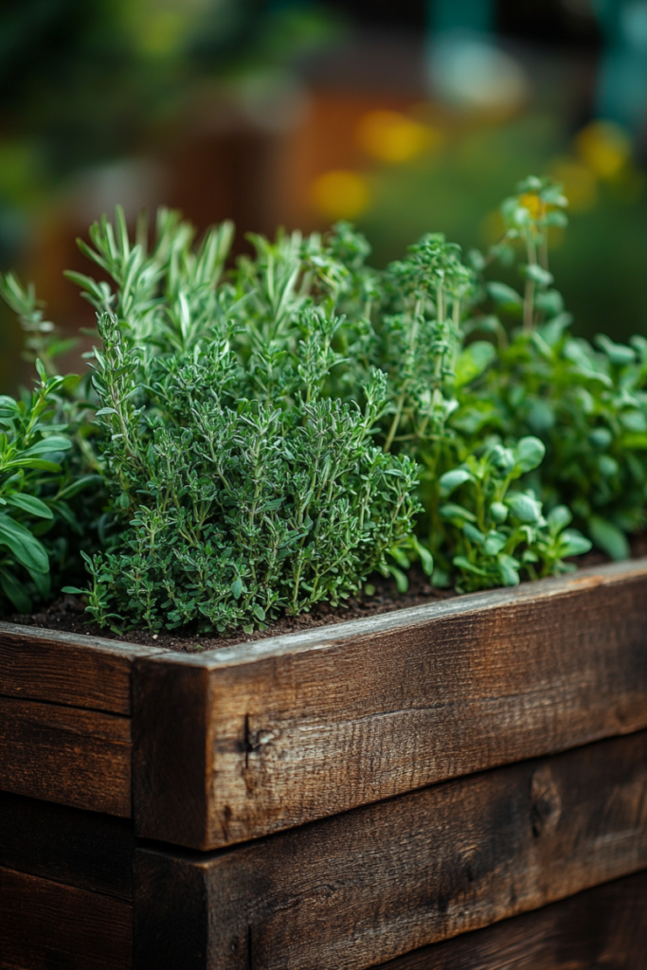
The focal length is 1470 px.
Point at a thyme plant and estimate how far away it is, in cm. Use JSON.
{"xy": [234, 436], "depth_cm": 85.8}
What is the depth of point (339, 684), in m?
0.836
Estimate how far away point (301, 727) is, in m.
0.821
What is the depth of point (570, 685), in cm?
97.7
